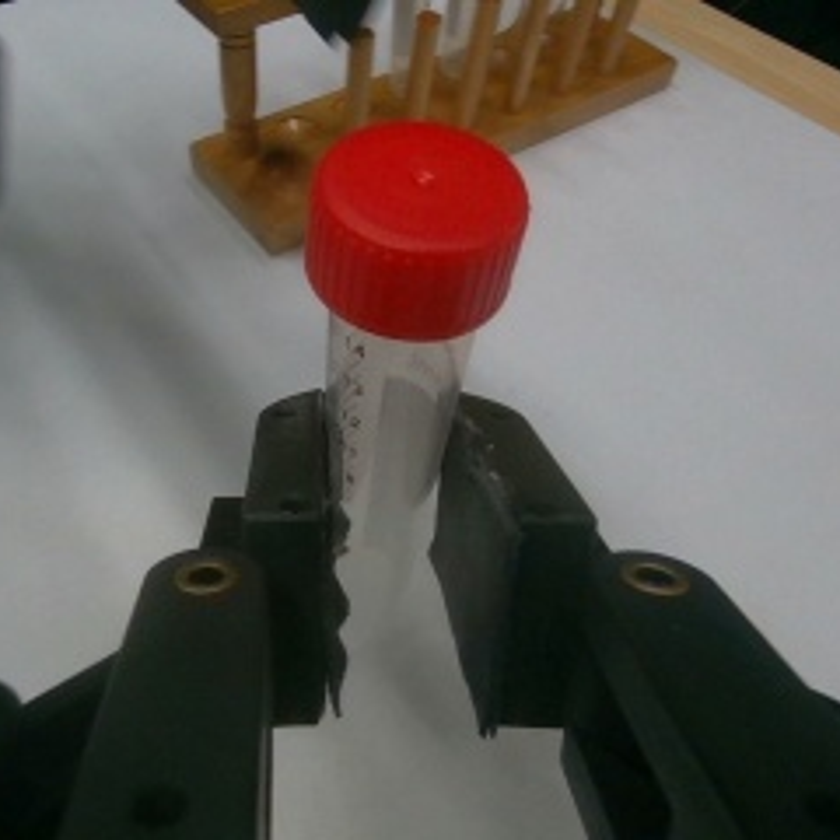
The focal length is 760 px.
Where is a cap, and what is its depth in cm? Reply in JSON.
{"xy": [418, 222], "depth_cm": 5.9}
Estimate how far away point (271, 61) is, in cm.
39.0
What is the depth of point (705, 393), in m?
0.267
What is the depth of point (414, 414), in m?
0.079
